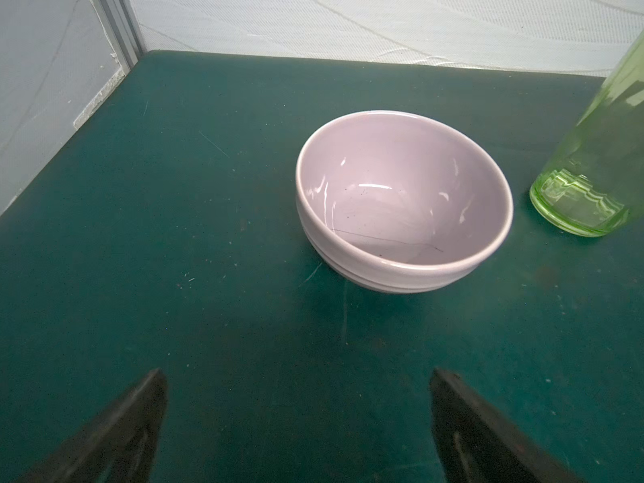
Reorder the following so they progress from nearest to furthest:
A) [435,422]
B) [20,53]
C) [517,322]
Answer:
[435,422]
[517,322]
[20,53]

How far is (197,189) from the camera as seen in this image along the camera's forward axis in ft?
0.70

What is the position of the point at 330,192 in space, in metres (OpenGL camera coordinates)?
(0.005, 0.031, -0.182)

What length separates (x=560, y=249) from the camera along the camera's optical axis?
0.21 m

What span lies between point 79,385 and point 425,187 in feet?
0.74

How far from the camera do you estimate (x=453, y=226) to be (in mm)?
168

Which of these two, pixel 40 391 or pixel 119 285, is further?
pixel 119 285

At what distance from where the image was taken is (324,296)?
0.17 metres

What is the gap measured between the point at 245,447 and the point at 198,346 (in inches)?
2.12

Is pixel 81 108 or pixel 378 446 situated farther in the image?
pixel 81 108

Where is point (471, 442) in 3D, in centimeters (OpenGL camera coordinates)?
(3.9, -4.9, -7.6)

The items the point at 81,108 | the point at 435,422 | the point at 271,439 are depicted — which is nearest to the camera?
the point at 435,422

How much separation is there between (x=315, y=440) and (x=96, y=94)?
1.399 feet

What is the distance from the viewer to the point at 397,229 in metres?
0.19

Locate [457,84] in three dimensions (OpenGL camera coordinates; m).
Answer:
(0.161, 0.177, -0.334)

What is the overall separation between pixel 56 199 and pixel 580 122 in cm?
38.5

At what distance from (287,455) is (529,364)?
13.8 cm

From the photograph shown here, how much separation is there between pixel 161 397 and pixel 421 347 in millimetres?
133

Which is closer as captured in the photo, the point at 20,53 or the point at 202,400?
the point at 202,400

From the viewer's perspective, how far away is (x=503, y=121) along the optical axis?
11.59 inches

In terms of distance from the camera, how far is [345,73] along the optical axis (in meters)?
0.34

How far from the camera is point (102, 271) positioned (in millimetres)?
169

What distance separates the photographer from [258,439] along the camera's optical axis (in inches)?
5.14
